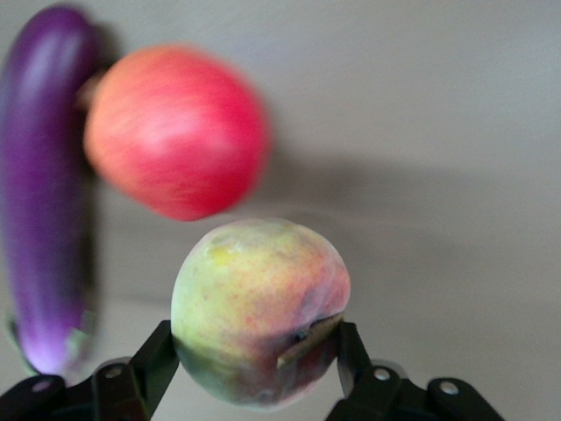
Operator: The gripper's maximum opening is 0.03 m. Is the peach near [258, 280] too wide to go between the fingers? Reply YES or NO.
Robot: YES
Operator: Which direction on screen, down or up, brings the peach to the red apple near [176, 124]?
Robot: up
